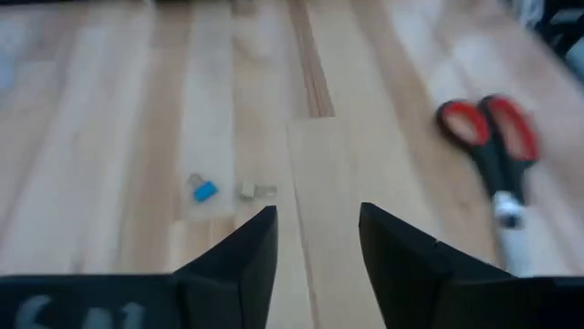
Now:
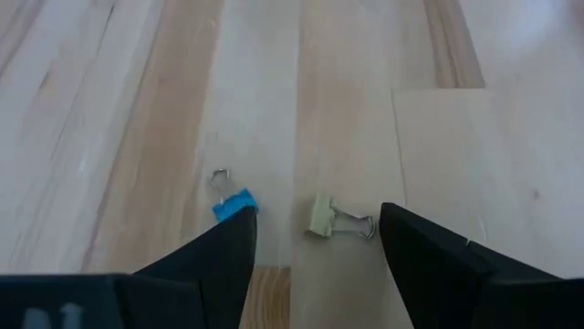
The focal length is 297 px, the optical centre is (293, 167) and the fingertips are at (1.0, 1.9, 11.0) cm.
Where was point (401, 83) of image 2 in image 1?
[289, 114]
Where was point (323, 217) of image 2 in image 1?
[249, 189]
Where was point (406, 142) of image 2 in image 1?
[293, 149]
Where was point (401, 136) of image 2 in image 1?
[290, 146]
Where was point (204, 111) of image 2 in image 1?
[181, 141]
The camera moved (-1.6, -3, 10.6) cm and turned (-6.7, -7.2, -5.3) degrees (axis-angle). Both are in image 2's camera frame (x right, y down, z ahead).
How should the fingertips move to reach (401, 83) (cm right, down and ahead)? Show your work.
Match in image 1: (289, 114)
Lens distortion: small
Corrected for the turn = (289, 114) rotated by (6.7, 7.2, 5.3) degrees = (334, 78)
Parallax in x = 334 - 401 = -67 px
Pixels from centre = 334 - 293 = 41 px
Depth = (focal length · move right - pixels from centre · move ahead) / parallax = (297 · (-1.6) - 41 · 10.6) / (-67) = (-475.2 - 434.6) / (-67) = -909.8 / (-67) = 13.6 cm
Right of the camera = (x - centre x) · depth / focal length = (401 - 293) · 13.6 / 297 = 4.9 cm
Down from the camera = (y - centre y) · depth / focal length = (83 - 167) · 13.6 / 297 = -3.8 cm
Offset = (right, down, depth) - fingertips = (4.9, -3.8, 13.6) - (1.0, 1.9, 11.0) = (3.9, -5.7, 2.6) cm
Between the fingers? no
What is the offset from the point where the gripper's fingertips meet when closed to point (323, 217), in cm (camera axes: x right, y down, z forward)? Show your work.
Match in image 1: (249, 189)
Lens distortion: small
Corrected for the turn = (249, 189) rotated by (6.7, 7.2, 5.3) degrees = (286, 152)
Parallax in y = 152 - 217 = -65 px
Pixels from centre = 152 - 167 = -15 px
Depth = (focal length · move down - pixels from centre · move ahead) / parallax = (297 · (-3) - (-15) · 10.6) / (-65) = (-891 - (-159)) / (-65) = -732 / (-65) = 11.3 cm
Right of the camera = (x - centre x) · depth / focal length = (323 - 293) · 11.3 / 297 = 1.1 cm
Down from the camera = (y - centre y) · depth / focal length = (217 - 167) · 11.3 / 297 = 1.9 cm
Offset = (right, down, depth) - fingertips = (1.1, 1.9, 11.3) - (1.0, 1.9, 11.0) = (0.1, 0.0, 0.3) cm
Between the fingers? yes
